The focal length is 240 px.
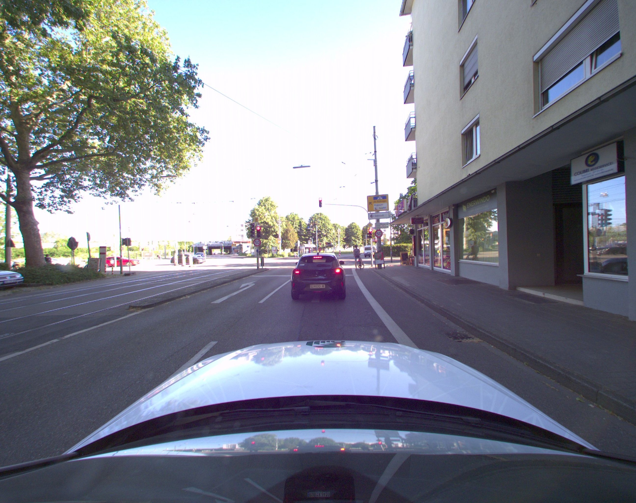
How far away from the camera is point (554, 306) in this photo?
5.06m

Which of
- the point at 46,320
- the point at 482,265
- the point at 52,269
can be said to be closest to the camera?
the point at 46,320

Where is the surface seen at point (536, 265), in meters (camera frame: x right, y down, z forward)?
(6.26, 0.45, 6.97)

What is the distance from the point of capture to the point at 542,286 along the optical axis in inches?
267

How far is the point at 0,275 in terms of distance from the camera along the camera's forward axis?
11.3 metres

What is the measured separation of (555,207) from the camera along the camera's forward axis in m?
7.13

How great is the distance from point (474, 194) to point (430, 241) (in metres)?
5.14

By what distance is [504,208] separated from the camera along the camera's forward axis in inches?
280

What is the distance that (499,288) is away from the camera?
7244 mm

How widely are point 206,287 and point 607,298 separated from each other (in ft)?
37.0

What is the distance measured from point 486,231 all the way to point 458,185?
3.43m

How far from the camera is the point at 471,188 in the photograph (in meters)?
7.73

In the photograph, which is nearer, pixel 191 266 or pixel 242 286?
pixel 242 286

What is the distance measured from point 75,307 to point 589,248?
1287 cm

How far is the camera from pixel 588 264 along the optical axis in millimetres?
4956

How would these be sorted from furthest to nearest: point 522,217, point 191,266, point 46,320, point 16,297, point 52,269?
1. point 191,266
2. point 52,269
3. point 16,297
4. point 522,217
5. point 46,320

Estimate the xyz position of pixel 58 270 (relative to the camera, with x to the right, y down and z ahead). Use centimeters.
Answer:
(-1578, 119, 1425)

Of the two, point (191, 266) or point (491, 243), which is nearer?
point (491, 243)

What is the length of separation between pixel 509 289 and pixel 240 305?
785cm

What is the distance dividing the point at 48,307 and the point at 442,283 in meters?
12.6

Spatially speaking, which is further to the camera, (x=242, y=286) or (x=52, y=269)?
(x=52, y=269)

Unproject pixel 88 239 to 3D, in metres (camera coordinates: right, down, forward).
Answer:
(-15.78, -0.74, 16.07)

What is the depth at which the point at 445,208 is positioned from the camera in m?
11.4
